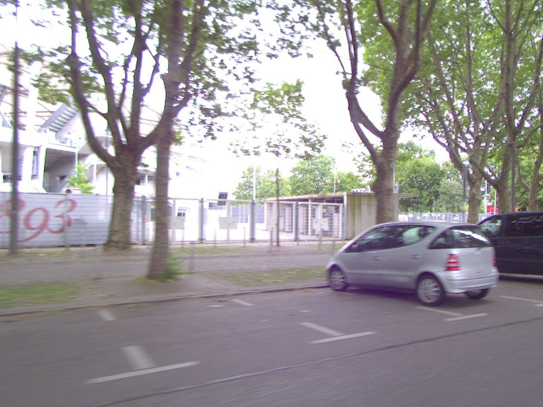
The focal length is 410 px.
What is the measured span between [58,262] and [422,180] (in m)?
73.5

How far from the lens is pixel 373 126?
45.3 feet

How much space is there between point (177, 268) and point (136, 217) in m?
13.8

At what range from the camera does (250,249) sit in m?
17.4

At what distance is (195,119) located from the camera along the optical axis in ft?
56.1

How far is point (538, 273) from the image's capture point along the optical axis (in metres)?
12.2

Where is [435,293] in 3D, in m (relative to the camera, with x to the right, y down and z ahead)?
(3.01, 1.59, 7.33)

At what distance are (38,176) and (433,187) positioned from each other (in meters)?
69.1

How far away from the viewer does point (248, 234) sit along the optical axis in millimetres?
25299

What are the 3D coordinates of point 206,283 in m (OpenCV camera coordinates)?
(-1.53, 1.83, 9.79)

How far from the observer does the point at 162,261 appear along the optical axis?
33.1 ft

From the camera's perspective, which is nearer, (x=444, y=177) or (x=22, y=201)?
(x=22, y=201)

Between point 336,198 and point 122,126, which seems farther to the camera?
point 336,198

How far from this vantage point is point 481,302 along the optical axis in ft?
24.5

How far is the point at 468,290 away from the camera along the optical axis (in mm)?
8331

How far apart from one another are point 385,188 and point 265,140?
7961mm

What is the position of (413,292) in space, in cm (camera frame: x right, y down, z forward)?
(305, 184, 863)

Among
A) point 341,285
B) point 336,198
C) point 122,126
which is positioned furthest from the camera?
point 336,198

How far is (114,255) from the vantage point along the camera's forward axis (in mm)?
14927

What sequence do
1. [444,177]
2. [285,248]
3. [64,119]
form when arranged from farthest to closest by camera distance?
[64,119]
[444,177]
[285,248]

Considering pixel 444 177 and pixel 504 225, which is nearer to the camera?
pixel 504 225

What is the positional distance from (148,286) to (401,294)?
5532 mm

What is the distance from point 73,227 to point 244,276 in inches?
533
